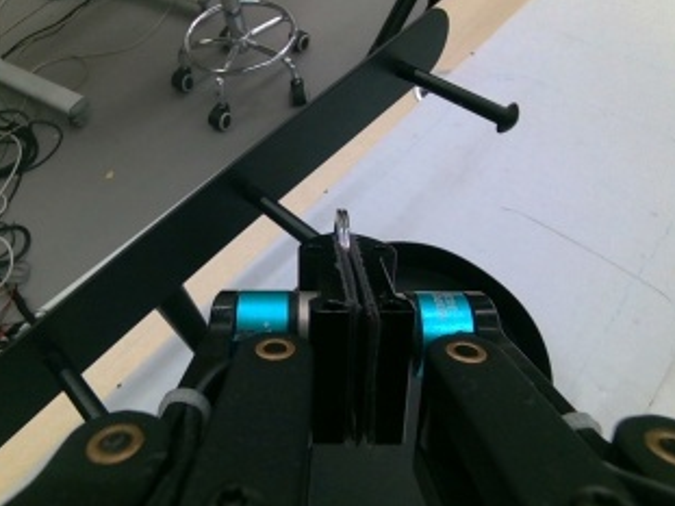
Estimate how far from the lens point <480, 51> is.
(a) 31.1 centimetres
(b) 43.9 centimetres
b
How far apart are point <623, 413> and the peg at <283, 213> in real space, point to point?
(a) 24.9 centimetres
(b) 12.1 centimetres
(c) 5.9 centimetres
a
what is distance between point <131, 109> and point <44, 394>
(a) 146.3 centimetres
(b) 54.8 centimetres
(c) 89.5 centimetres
a
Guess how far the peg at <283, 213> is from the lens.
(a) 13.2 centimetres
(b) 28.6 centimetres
a
